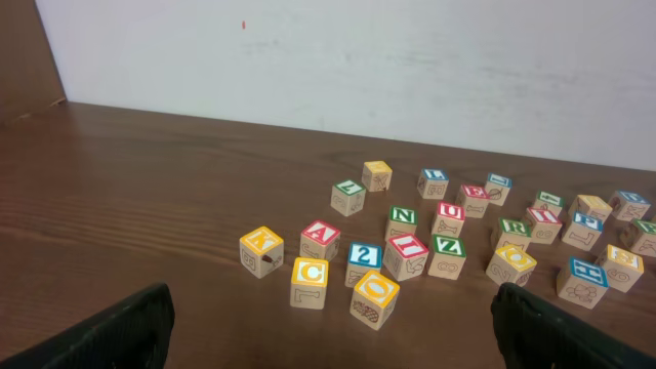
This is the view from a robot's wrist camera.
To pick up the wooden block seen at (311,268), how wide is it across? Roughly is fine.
0.03 m

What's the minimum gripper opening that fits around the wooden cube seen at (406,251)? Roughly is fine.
0.05 m

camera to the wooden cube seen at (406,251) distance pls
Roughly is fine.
0.31 m

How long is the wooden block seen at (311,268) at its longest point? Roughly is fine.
0.04 m

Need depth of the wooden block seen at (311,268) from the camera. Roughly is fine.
0.29 m

